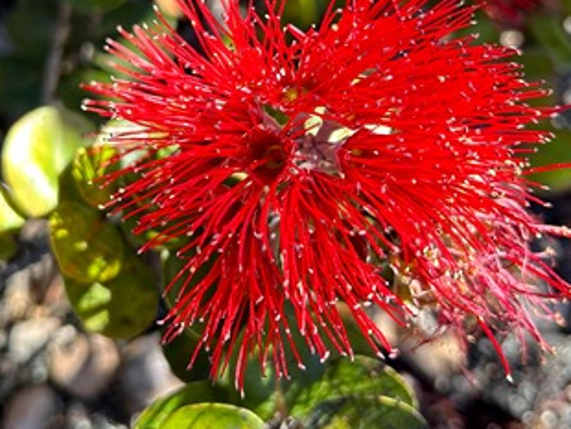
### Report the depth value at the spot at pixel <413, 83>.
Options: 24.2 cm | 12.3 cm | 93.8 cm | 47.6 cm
24.2 cm

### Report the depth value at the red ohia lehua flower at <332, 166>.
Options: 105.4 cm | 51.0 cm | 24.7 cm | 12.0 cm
24.7 cm

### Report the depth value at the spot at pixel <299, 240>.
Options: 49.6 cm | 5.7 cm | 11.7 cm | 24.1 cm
24.1 cm

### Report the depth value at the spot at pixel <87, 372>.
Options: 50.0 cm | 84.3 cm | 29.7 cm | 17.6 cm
29.7 cm

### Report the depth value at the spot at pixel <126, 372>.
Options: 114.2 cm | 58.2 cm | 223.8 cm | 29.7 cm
29.7 cm

